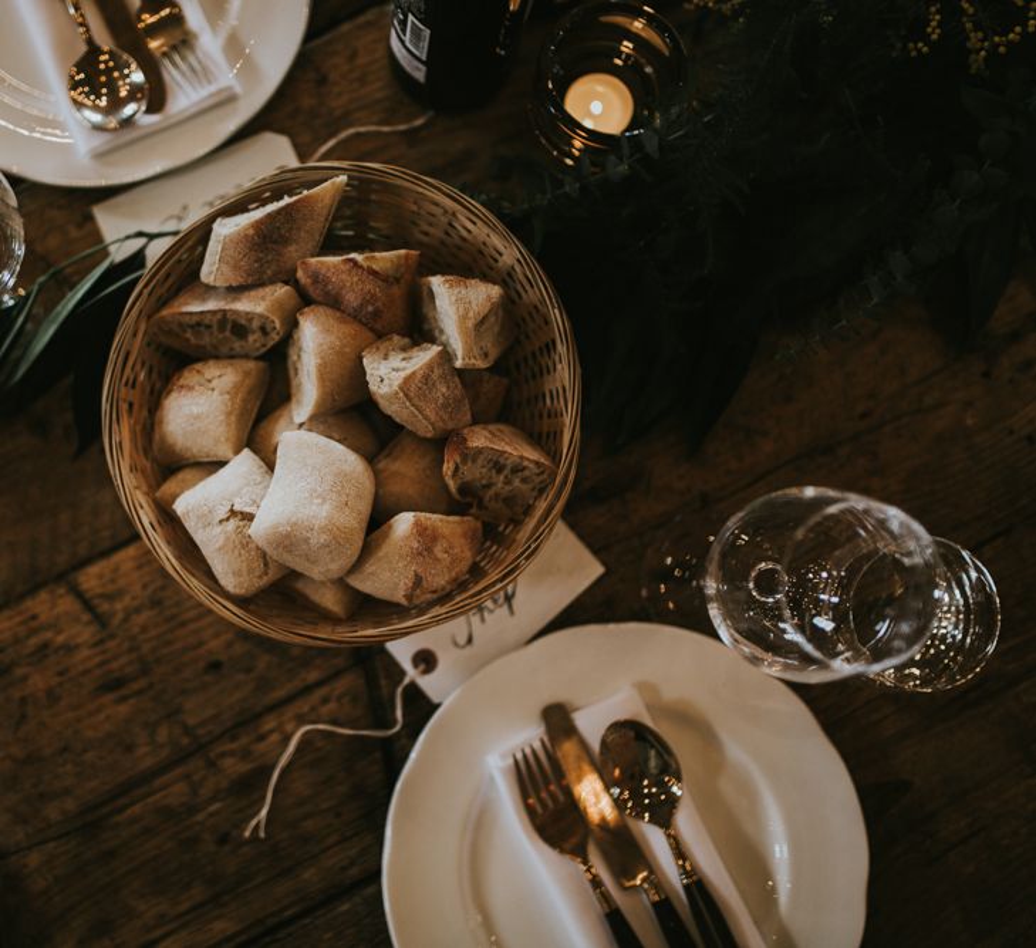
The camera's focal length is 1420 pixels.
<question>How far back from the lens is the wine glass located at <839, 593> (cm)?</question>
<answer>Approximately 73.0 centimeters.</answer>
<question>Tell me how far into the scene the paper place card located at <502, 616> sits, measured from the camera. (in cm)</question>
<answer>Around 76.5 centimeters.</answer>
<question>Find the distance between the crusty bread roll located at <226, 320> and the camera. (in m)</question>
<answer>Somewhere near 0.706 meters.</answer>
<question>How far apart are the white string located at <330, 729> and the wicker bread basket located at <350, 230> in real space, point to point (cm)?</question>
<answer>The distance is about 26.6 centimeters.</answer>
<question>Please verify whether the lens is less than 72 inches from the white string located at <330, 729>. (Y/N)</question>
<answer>Y</answer>
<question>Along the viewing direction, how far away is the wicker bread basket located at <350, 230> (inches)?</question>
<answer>Somewhere near 29.6 inches.</answer>
